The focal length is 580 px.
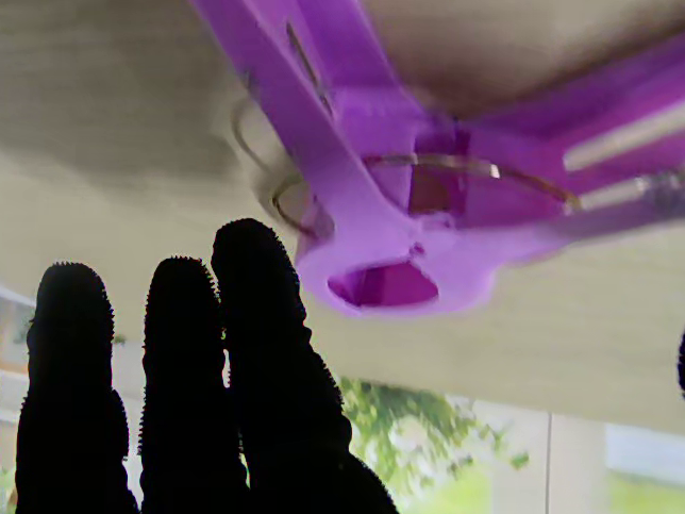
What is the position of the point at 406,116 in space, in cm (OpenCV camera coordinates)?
(1.3, -3.1, 13.0)

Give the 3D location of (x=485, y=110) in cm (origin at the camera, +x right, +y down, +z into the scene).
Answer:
(2.9, -3.1, 13.0)

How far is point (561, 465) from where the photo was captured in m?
0.54

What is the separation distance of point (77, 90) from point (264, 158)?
5.5 cm

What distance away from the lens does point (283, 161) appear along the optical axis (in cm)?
16.6

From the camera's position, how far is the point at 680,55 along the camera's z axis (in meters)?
0.11

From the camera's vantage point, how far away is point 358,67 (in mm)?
118

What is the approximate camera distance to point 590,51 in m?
0.11

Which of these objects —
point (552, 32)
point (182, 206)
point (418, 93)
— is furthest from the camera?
point (182, 206)

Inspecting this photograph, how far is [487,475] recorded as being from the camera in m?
0.54

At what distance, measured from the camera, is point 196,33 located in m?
0.12

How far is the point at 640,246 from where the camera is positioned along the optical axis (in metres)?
0.18

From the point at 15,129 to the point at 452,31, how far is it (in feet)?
0.46

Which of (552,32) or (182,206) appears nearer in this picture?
(552,32)

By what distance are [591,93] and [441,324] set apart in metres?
0.21

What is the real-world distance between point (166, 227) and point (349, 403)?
0.36m

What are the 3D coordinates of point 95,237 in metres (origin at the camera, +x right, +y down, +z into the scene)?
(-0.124, -0.009, 0.274)

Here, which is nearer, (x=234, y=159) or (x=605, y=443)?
(x=234, y=159)

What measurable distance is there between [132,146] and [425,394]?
44.4cm

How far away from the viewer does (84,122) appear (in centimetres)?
15.9

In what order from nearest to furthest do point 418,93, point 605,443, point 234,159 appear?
point 418,93 < point 234,159 < point 605,443

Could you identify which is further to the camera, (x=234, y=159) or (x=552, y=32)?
(x=234, y=159)

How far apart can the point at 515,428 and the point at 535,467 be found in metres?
0.03
